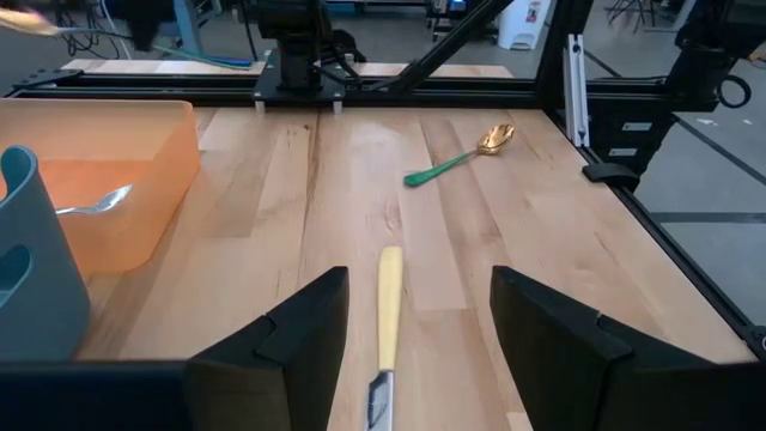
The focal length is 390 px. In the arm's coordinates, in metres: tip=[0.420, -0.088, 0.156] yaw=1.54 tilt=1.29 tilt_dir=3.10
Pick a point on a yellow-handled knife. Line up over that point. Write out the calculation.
Yellow-handled knife: pixel (391, 293)
Going straight down, the gripper lands: below the picture
Offset right in the picture ≈ 0.002 m
Offset up in the picture ≈ 0.130 m
Picture right, in the arm's axes = (cos(yaw), sin(yaw)) = (cos(1.54), sin(1.54)) = (0.031, 1.000)
Picture up, in the arm's axes = (-sin(yaw), cos(yaw)) = (-1.000, 0.031)
Move = offset right × picture right + offset up × picture up = 0.002 × (0.031, 1.000) + 0.130 × (-1.000, 0.031) = (-0.130, 0.006) m
New position = tip + move = (0.420, -0.088) + (-0.130, 0.006) = (0.290, -0.082) m
Distance to move = √((-0.130)² + 0.006²) = 0.130 m
Lined up to begin with (within 0.02 m)? 0.130 ≥ 0.02, so no
